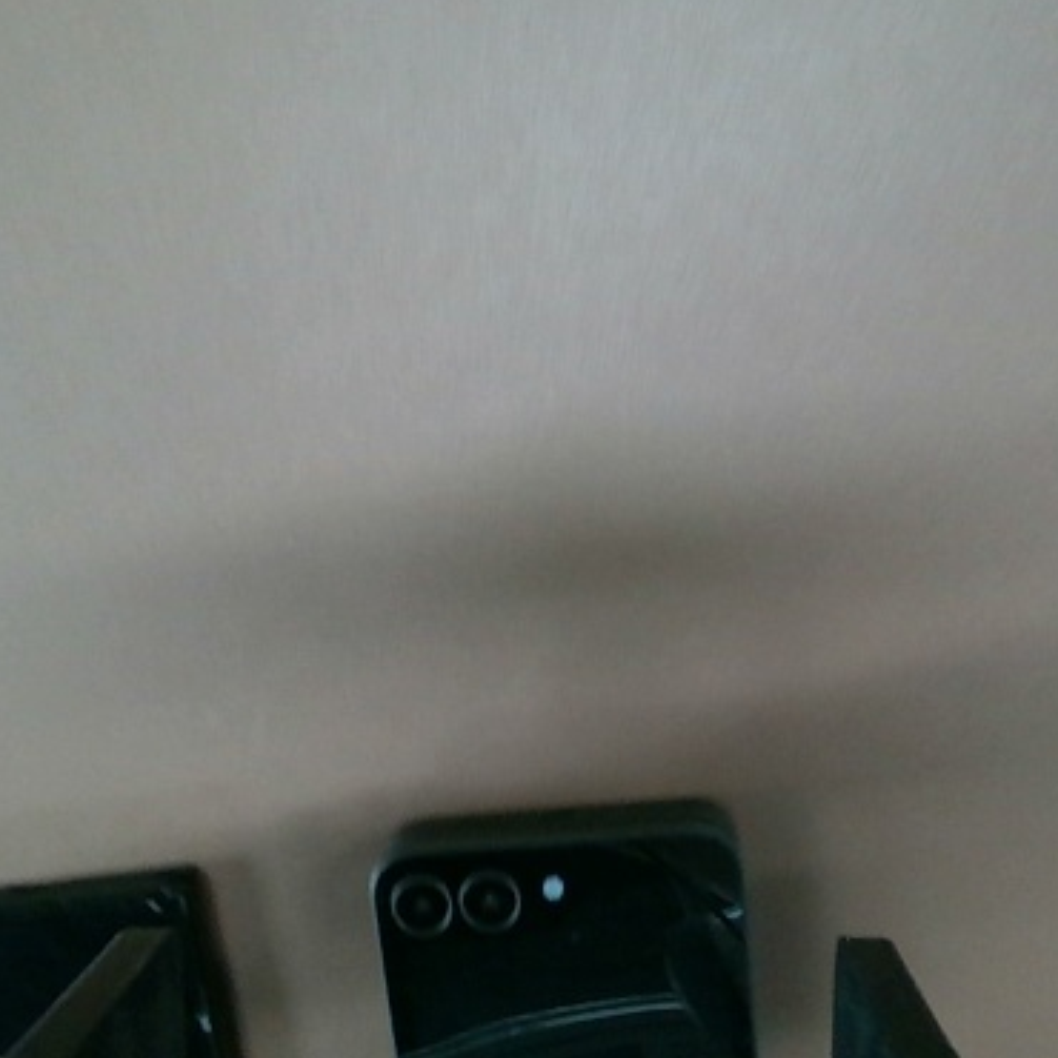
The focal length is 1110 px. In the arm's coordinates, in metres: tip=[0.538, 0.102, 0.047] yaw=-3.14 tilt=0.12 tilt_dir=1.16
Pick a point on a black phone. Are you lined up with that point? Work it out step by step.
Black phone: pixel (561, 945)
Going straight down, the gripper lands at: (540, 805)
Error right in the picture ≈ 0.004 m
Error up in the picture ≈ -0.025 m
Picture right, in the arm's axes = (cos(yaw), sin(yaw)) = (cos(-3.14), sin(-3.14)) = (-1.000, -0.002)
Picture up, in the arm's axes = (-sin(yaw), cos(yaw)) = (0.002, -1.000)
Move = error right × picture right + error up × picture up = 0.004 × (-1.000, -0.002) + (-0.025) × (0.002, -1.000) = (-0.004, 0.025) m
Goal = tip + move = (0.538, 0.102) + (-0.004, 0.025) = (0.534, 0.127) m
Distance to move = √((-0.004)² + 0.025²) = 0.025 m
Lined up (within 0.02 m)? 0.025 ≥ 0.02, so no
